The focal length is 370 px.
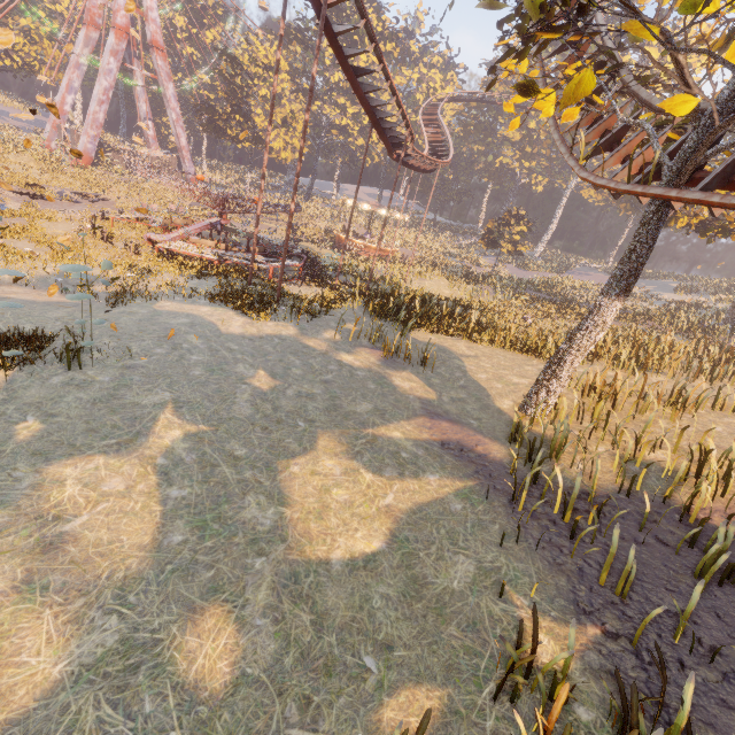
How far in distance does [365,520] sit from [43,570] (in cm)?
450

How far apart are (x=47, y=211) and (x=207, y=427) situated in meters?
24.7

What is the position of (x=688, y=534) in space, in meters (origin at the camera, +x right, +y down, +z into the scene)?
(5.49, 2.86, 6.29)

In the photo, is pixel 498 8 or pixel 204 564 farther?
pixel 498 8

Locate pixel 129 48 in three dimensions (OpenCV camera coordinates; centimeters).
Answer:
(-3110, -4160, 4797)

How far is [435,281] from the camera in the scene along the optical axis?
33.9 metres

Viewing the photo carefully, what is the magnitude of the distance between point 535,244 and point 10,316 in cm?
7017

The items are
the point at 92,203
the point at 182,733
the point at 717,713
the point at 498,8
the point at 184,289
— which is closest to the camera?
the point at 182,733

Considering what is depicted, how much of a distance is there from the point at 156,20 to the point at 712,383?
65.3 meters

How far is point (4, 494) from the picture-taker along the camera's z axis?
17.5 ft

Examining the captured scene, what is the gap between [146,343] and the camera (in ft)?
33.6

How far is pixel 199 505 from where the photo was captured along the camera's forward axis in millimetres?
5996

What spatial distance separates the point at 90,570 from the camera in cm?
473

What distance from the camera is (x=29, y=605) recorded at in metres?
4.24

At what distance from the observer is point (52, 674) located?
3.78 meters

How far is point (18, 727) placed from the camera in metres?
3.41

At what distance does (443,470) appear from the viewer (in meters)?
8.34

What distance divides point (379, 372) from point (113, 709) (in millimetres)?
10054

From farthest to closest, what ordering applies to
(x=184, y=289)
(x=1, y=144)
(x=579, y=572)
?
(x=1, y=144), (x=184, y=289), (x=579, y=572)

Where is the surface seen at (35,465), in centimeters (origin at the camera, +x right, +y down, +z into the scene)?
(-532, 157, 588)

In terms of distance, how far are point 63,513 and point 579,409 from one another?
40.3ft

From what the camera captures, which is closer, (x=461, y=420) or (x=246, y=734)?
(x=246, y=734)

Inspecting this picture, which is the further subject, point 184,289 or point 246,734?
point 184,289
